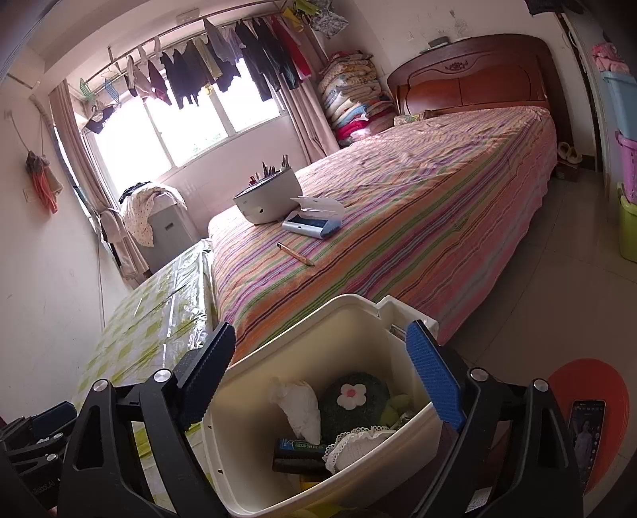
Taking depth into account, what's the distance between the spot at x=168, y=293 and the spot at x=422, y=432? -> roughly 0.70m
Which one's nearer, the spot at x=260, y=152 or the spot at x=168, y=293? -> the spot at x=168, y=293
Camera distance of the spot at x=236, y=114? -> roughly 2.38m
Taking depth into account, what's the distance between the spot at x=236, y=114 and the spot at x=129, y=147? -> roughly 1.33m
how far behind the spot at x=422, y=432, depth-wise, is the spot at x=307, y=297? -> roughly 0.22m
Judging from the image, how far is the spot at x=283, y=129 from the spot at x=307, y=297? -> roughly 2.82m
